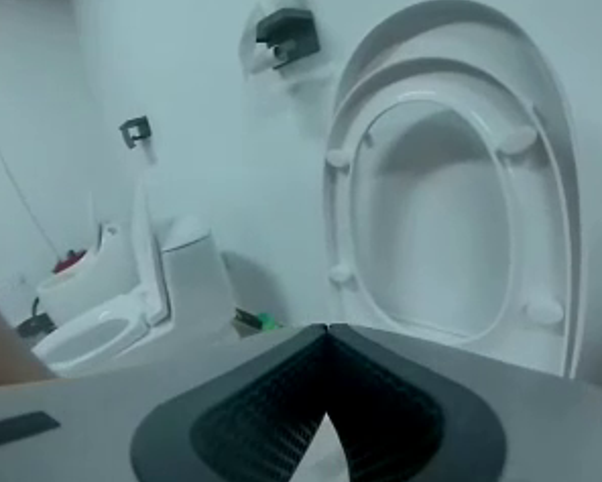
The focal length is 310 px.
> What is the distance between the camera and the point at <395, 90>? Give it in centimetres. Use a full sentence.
The point at <395, 90> lies at roughly 33.1 cm from the camera.
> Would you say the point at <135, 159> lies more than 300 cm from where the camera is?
no
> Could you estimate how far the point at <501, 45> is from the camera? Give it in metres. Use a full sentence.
From the viewpoint of this photo, the point at <501, 45> is 0.268 m away.
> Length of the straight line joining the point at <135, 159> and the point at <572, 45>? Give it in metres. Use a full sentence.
The real-world distance between the point at <135, 159> and the point at <572, 45> is approximately 1.923 m.
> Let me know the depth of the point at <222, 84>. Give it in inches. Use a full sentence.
The point at <222, 84> has a depth from the camera of 34.6 in.
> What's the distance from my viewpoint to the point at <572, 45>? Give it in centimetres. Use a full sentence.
The distance from the camera to the point at <572, 45> is 30.1 cm.
